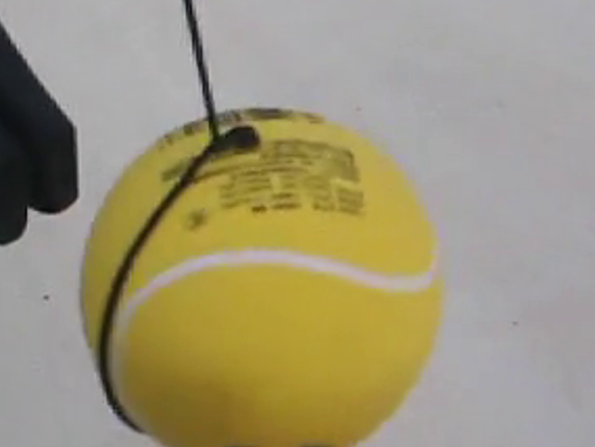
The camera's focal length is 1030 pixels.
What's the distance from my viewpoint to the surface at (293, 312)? 0.119 meters.
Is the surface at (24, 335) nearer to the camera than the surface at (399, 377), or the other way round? The surface at (399, 377).
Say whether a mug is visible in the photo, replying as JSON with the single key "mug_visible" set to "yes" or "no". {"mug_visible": "no"}
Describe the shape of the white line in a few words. a wavy curve
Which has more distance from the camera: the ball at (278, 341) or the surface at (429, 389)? The surface at (429, 389).
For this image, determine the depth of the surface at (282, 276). 0.120 meters.
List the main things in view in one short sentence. A yellow ball with printed text, a black cord and part of a black gripper are in view against a pale surface.
